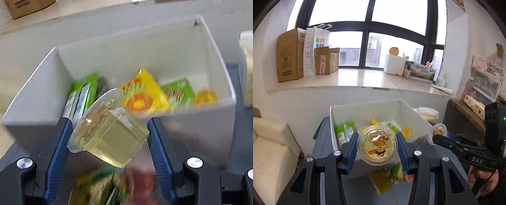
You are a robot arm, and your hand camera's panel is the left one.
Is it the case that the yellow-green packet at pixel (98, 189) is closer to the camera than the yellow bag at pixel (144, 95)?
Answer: Yes
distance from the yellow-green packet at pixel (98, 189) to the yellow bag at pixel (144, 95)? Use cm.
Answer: 18.0 centimetres
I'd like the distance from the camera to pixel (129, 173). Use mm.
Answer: 241 millimetres
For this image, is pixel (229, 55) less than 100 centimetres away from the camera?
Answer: Yes
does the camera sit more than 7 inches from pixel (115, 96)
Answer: No
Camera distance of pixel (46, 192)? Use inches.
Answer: 2.6 inches
